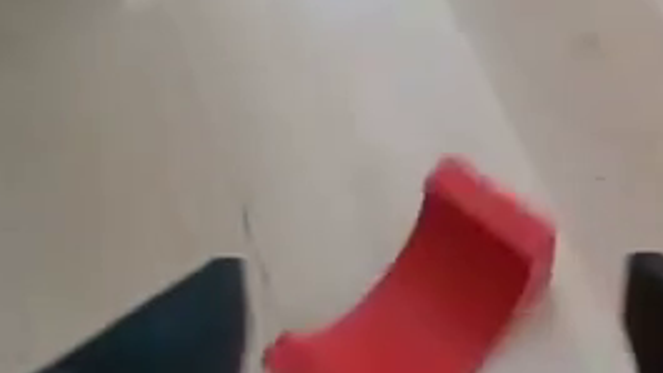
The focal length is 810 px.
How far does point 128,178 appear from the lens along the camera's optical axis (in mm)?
227

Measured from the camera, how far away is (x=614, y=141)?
0.203 metres

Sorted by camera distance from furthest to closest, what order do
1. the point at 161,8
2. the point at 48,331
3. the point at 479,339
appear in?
the point at 161,8, the point at 48,331, the point at 479,339

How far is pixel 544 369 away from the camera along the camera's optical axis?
0.594 feet

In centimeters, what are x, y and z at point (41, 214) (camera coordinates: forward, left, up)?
(22.7, 8.0, -0.7)

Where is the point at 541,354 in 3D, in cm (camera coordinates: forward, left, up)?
(18.2, -4.7, -3.8)

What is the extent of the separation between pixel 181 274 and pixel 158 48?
0.076 metres

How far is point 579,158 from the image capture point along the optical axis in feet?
0.666

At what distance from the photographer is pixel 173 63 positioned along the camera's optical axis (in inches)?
9.58

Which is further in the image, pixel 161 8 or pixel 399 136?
pixel 161 8

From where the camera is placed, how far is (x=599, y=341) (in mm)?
181

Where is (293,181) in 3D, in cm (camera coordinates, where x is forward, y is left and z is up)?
(21.6, 1.0, 0.2)

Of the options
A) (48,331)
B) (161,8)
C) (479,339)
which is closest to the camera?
(479,339)

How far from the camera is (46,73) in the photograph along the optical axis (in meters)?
0.252

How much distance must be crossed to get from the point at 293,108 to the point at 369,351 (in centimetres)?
7.9

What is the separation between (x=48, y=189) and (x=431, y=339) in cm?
12.0

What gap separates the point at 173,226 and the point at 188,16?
7.2cm

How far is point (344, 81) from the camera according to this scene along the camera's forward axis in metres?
0.228

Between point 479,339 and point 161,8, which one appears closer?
point 479,339

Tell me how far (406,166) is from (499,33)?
49mm

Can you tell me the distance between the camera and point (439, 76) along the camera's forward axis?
0.223 meters

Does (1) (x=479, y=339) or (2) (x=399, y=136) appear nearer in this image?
(1) (x=479, y=339)

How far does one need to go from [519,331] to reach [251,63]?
109mm
